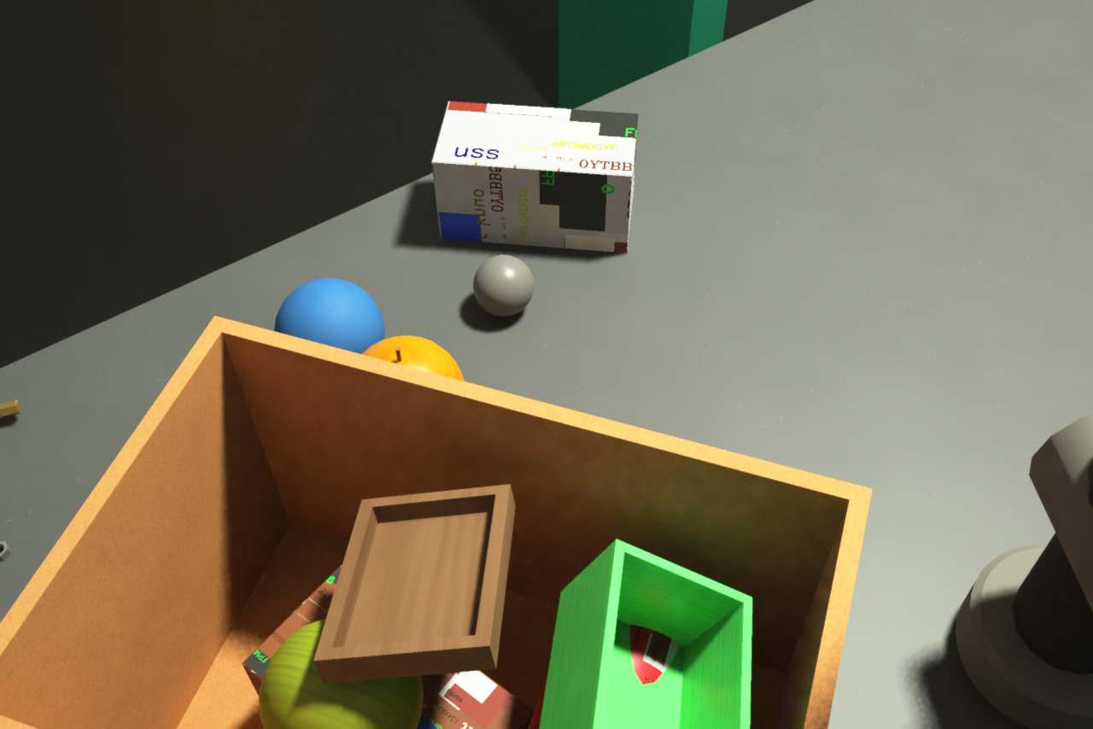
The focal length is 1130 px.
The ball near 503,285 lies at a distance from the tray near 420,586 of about 0.29 m.
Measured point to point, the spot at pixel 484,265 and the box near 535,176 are 0.07 m apart.
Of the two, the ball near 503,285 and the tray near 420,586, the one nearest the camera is the tray.
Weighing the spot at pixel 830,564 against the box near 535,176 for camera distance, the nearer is the spot at pixel 830,564.
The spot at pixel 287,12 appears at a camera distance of 2.36 m.
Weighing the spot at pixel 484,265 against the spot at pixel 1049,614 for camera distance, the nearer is the spot at pixel 1049,614.
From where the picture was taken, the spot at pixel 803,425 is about 0.69 m away.
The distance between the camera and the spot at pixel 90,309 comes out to 1.83 m.
